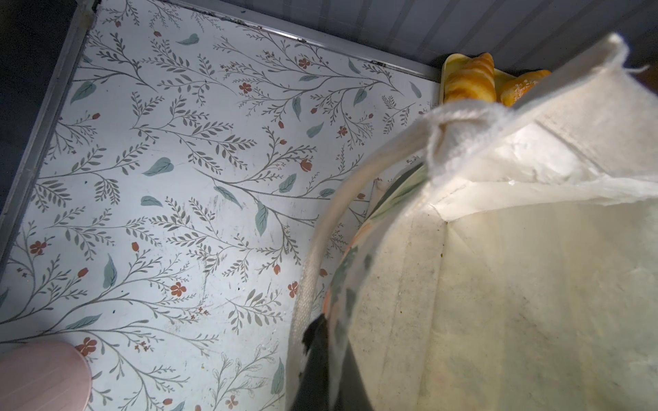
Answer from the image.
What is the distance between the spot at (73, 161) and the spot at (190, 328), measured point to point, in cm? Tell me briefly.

As the crow flies, the spot at (73, 161) to the spot at (190, 328) is 22 centimetres.

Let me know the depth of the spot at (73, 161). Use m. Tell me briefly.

The depth of the spot at (73, 161) is 0.25 metres.

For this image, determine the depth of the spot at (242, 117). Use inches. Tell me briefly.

The distance from the camera to the spot at (242, 117) is 12 inches.

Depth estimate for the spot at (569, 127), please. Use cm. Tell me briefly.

In camera coordinates, the spot at (569, 127) has a depth of 9 centimetres.

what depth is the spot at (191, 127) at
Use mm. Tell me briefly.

The range from the camera to the spot at (191, 127) is 288 millimetres.

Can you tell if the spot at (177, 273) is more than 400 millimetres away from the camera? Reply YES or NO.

NO

